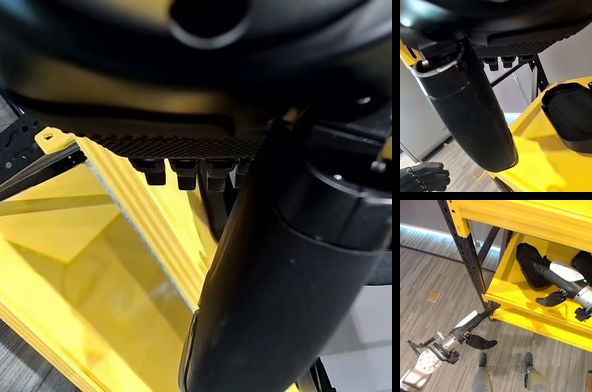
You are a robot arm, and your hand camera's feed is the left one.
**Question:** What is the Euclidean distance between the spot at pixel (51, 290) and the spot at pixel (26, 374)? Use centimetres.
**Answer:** About 23 centimetres.

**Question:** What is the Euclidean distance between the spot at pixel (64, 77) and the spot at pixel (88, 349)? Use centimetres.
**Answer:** About 66 centimetres.

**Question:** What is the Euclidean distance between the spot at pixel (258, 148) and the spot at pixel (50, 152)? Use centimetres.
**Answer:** About 32 centimetres.

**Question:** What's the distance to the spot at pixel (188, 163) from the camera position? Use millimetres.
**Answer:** About 150 millimetres.

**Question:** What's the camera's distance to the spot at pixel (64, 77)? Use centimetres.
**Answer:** About 5 centimetres.

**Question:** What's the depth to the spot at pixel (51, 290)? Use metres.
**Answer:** About 0.54 metres.

